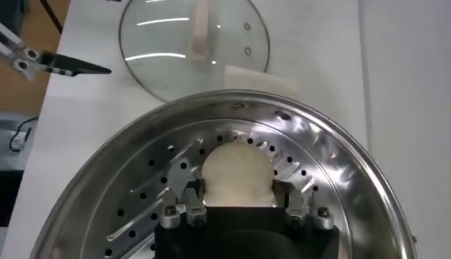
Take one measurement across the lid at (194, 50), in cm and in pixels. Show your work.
Real size ≈ 27.2 cm
Edges: (121, 50), (268, 50)
Apparent size = 268 - 121 = 147 px
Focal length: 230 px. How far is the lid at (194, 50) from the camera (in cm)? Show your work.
Depth = focal length * real size / apparent size = 230 * 27.2 / 147 = 42.6 cm
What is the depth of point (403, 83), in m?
0.446
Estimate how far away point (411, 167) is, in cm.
44.9
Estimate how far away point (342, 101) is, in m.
0.471
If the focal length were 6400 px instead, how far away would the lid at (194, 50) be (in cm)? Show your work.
Depth = focal length * real size / apparent size = 6400 * 27.2 / 147 = 1184.2 cm
